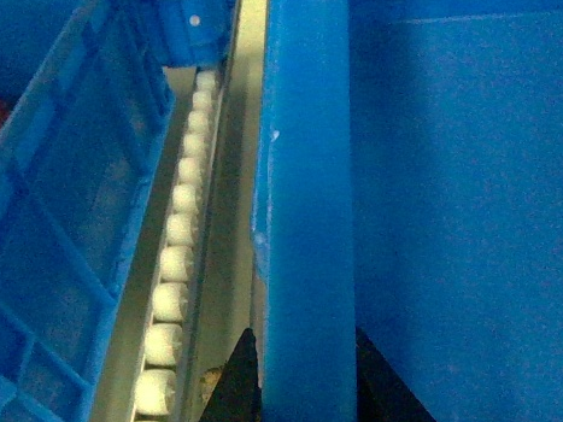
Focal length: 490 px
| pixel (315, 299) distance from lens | 3.1 in |
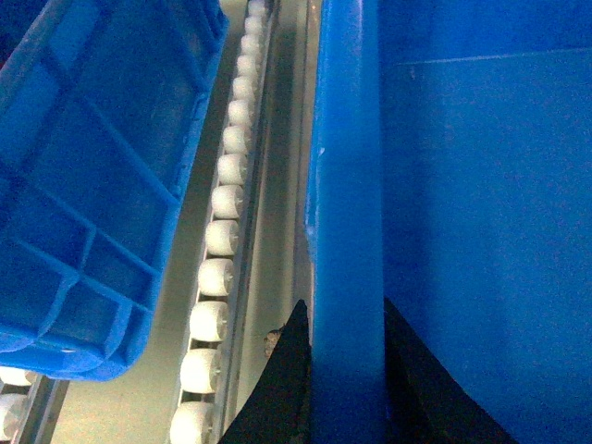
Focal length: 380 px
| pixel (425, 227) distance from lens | 9.5 in |
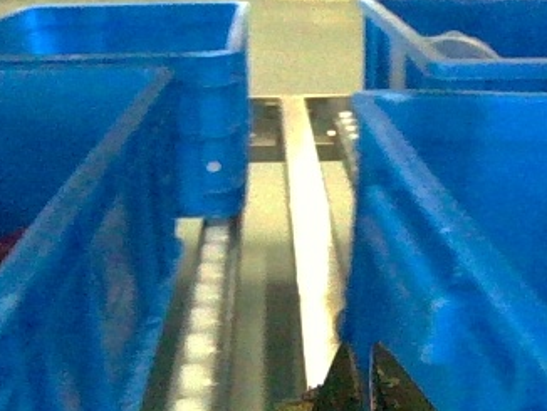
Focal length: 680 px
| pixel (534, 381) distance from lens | 6.9 in |
